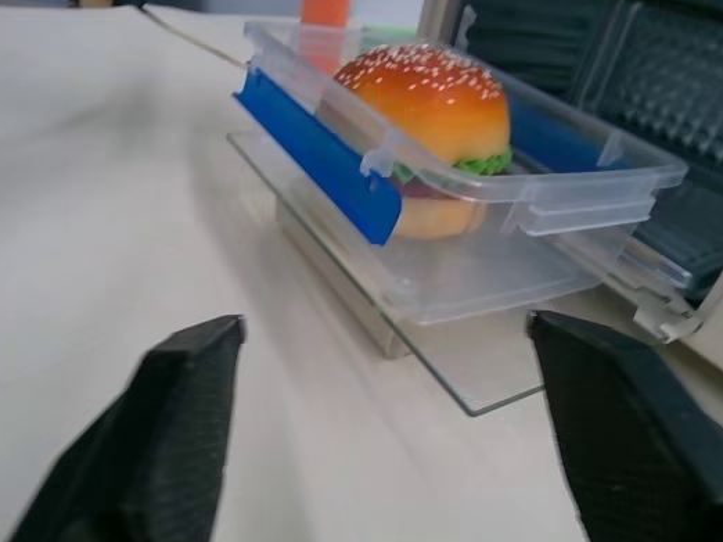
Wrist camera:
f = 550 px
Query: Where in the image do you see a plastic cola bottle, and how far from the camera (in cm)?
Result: I can't see the plastic cola bottle here.
Query: does the camera sit more than 50 cm from the container at pixel (572,200)
Result: nope
Query: How far is pixel (543,215) from pixel (298,473)?
Result: 12.6 cm
